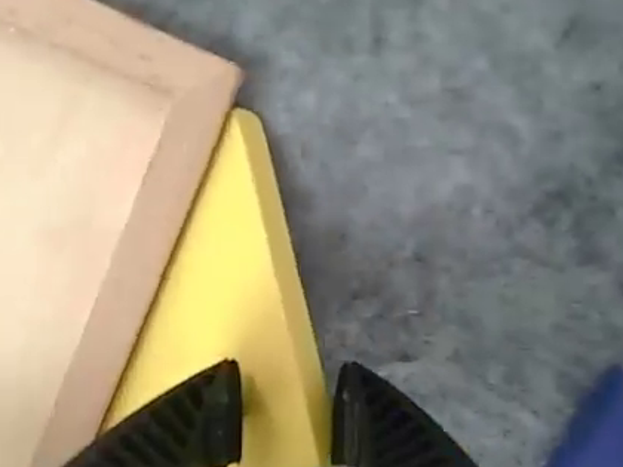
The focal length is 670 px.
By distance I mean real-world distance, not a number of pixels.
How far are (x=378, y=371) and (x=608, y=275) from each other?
0.171 ft

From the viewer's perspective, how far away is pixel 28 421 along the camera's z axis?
14.5 centimetres

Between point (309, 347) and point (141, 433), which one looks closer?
point (141, 433)

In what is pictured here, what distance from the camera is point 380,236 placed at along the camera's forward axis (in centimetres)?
14.0

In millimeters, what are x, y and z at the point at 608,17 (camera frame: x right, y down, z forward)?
(57, -42, 134)

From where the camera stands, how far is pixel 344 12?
5.26 inches

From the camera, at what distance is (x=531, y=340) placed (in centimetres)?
14.4

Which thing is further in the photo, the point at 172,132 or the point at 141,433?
the point at 172,132

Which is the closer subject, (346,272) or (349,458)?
(349,458)

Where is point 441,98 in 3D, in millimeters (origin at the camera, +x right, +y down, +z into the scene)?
(26, -27, 136)

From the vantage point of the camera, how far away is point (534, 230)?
0.461ft

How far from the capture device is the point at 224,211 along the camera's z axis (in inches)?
5.19

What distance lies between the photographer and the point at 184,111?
0.415ft

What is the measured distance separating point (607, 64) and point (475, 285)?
50 millimetres

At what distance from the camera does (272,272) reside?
0.128 m

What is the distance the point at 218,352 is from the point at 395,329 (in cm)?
3.8

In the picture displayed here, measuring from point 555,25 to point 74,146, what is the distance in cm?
9.7
